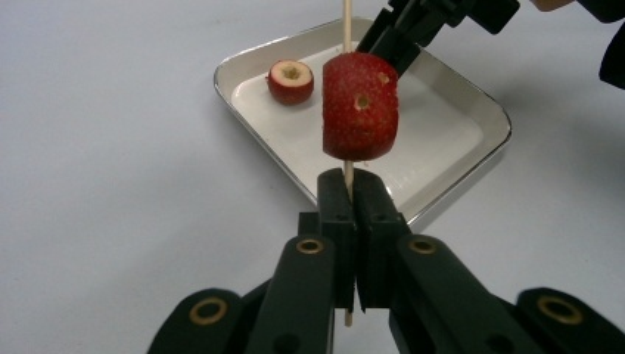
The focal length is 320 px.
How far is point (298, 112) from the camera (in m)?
0.206
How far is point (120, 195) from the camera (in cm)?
16.1
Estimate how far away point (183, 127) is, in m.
0.191
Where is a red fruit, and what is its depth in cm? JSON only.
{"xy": [361, 101], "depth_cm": 8.3}
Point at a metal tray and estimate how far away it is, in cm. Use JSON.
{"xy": [454, 132], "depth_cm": 21.5}
